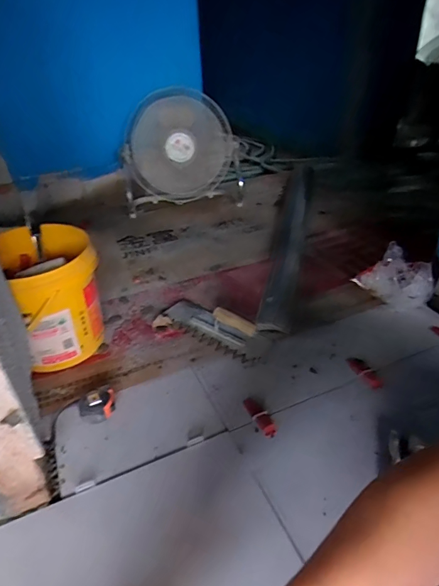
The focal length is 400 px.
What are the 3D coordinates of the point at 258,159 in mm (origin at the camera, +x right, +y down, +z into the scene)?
(198, -680, 2041)

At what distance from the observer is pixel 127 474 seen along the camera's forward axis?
0.646 m

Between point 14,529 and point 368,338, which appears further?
point 368,338

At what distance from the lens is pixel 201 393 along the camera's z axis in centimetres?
80.3

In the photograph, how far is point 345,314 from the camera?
3.318ft

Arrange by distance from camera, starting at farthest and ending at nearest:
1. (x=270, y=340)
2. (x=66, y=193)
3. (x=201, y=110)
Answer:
(x=66, y=193), (x=201, y=110), (x=270, y=340)

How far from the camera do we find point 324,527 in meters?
0.589

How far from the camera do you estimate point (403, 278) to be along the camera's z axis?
3.394 feet

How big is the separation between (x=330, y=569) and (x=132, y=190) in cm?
135.4

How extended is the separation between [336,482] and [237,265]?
68.0 centimetres

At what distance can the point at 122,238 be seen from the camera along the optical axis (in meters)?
1.323

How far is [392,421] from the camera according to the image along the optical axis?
71.5 cm

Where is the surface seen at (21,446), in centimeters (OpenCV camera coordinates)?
(-26.5, 20.5, 53.6)

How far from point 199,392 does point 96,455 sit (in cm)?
22.0

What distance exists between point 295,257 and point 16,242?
0.755m

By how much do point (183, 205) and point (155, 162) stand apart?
191 millimetres

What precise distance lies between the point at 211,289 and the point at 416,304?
0.527 m

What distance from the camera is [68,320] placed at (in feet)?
2.642

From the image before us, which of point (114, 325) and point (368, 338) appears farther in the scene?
point (114, 325)

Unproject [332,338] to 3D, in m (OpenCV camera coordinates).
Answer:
(0.259, 0.105, 0.920)

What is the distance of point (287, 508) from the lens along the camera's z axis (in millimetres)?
612

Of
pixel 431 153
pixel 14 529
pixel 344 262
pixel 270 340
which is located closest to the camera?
pixel 14 529

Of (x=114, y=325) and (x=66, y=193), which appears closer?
(x=114, y=325)
